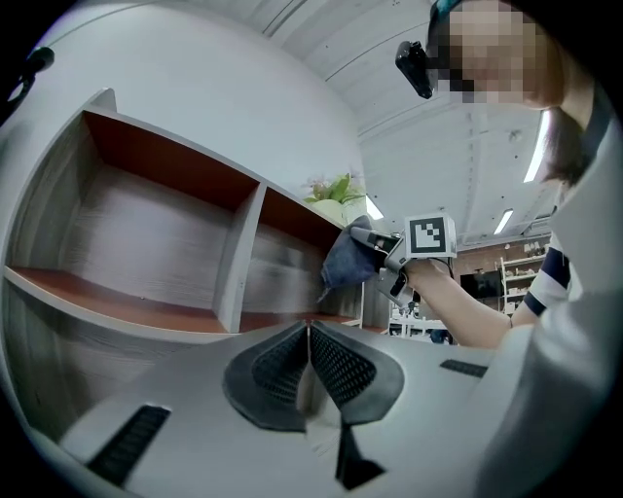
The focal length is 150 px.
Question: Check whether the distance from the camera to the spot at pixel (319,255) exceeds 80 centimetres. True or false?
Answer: false

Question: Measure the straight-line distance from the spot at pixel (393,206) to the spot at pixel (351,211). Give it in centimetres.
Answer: approx. 253.1 centimetres

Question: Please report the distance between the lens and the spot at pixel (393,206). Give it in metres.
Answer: approx. 2.619 metres

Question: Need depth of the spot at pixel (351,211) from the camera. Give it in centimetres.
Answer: approx. 66.7 centimetres

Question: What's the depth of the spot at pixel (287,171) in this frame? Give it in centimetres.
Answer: approx. 41.6 centimetres

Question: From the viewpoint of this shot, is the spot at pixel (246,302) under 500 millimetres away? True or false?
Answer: true

